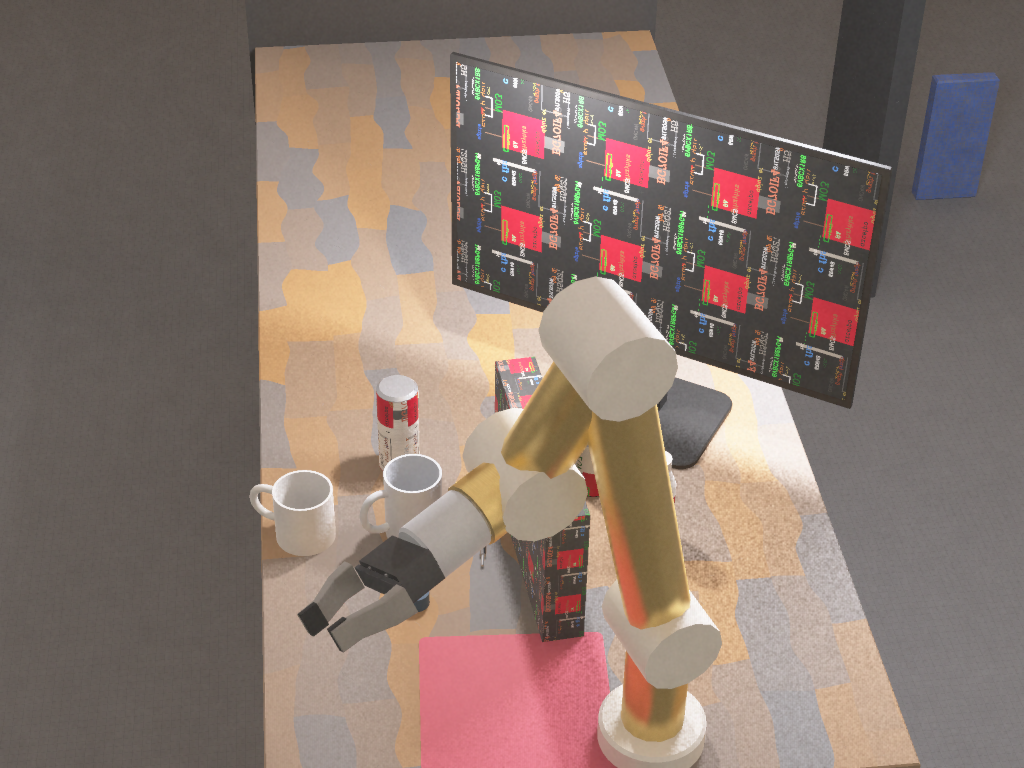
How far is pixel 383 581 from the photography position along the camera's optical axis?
1697mm

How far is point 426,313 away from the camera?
2627 mm

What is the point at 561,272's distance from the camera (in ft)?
7.788

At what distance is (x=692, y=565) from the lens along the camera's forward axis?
2230mm

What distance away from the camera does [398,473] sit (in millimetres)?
2248

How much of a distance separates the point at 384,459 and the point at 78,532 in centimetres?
126.2

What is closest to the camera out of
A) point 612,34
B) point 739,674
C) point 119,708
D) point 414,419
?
point 739,674

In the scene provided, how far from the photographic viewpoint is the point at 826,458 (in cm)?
359.4

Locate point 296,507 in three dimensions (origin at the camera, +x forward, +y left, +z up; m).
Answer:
(2.275, 0.271, -0.155)

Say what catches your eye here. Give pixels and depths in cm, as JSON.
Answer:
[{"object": "can", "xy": [397, 418], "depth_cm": 228.1}]

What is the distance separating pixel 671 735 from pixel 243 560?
5.037 feet

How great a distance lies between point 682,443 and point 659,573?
24.26 inches

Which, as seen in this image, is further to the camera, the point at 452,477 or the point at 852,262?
the point at 452,477

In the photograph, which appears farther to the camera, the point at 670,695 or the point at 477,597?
the point at 477,597

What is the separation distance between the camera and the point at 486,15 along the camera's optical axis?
3253 mm

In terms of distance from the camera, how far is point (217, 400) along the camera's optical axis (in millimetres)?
3709

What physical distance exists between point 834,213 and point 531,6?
1270 millimetres

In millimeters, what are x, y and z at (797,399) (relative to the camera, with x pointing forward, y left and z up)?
(3737, -589, -32)
